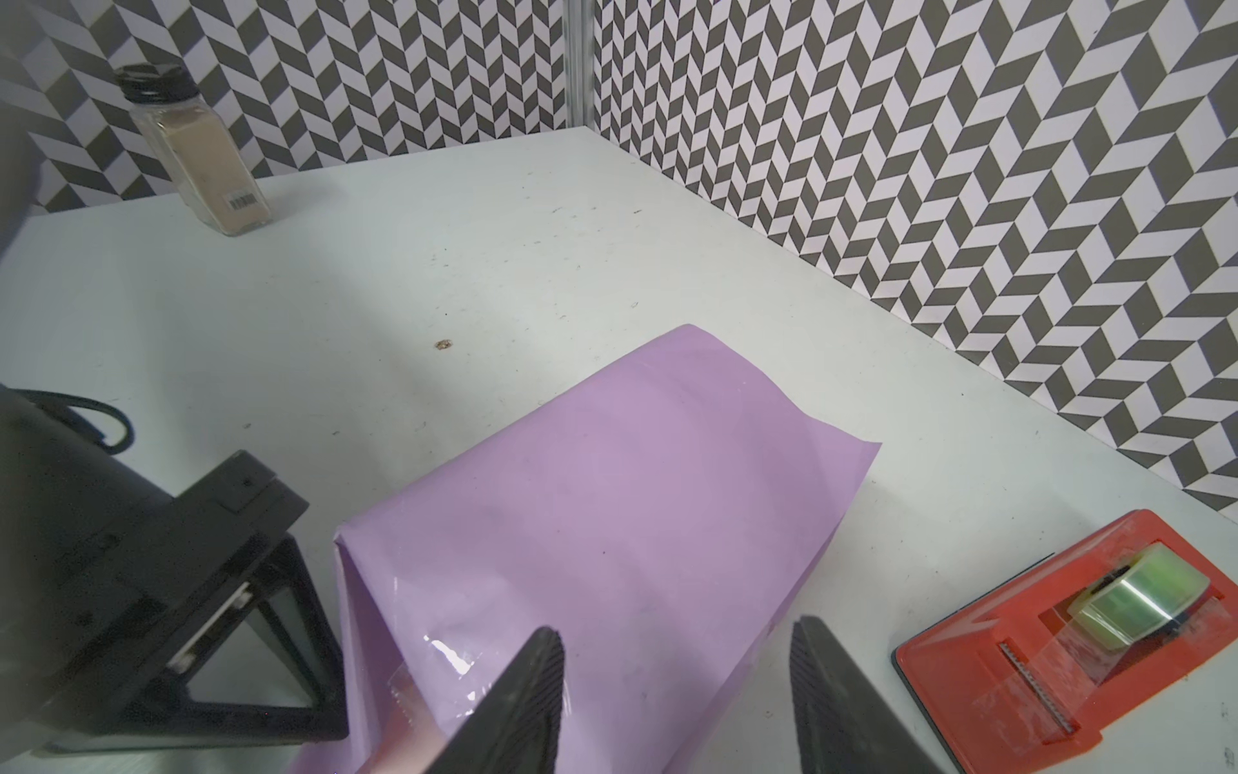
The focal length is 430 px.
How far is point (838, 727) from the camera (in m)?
0.067
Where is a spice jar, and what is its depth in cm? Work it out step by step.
Pixel: (194, 160)
Edges: (162, 165), (224, 126)
Size in the image = √((224 − 162)² + (165 − 126)²) = 73 px
Actual size ≈ 5.7 cm
Distance from the camera = focal length × actual size / size in the image = 430 × 5.7 / 73 = 33.6 cm
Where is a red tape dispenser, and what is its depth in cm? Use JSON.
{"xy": [1071, 644], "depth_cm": 18.3}
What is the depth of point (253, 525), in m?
0.147
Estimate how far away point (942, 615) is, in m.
0.247
